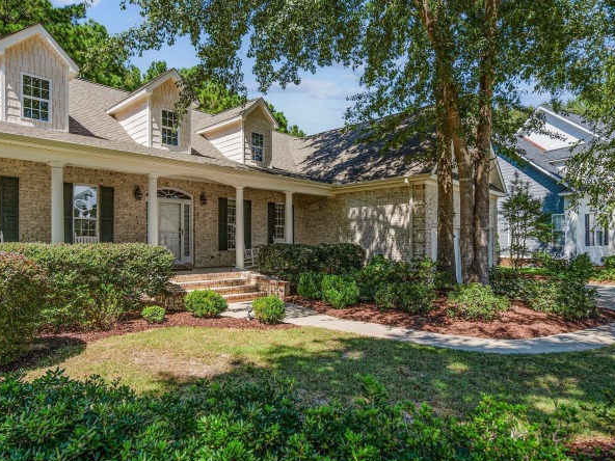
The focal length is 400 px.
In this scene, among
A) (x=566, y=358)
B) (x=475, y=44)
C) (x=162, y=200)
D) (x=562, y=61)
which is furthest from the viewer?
(x=162, y=200)

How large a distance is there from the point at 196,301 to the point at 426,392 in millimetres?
5140

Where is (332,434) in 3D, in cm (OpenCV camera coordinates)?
(13, 112, 229)

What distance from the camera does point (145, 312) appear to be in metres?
7.74

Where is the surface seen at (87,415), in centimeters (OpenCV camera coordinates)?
(-126, 106, 229)

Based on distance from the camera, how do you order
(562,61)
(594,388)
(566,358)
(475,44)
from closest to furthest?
(594,388) < (566,358) < (475,44) < (562,61)

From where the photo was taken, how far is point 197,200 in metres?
13.6

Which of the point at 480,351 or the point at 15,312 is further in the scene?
the point at 480,351

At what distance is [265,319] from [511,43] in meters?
8.21

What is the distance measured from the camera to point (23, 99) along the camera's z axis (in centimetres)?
952

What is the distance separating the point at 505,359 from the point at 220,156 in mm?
11388

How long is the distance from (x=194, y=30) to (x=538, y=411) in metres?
9.34

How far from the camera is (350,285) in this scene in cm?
993

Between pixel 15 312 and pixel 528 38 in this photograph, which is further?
pixel 528 38

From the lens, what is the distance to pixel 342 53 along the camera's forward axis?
10783mm

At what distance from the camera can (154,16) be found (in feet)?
27.2

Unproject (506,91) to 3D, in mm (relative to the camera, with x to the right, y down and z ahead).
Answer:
(5199, -3669, 10532)

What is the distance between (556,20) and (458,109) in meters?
2.62

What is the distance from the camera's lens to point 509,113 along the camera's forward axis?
10743 millimetres

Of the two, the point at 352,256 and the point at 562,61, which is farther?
the point at 352,256

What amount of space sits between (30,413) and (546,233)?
58.8 ft

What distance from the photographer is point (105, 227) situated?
11.0 m

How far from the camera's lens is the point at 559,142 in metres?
24.9
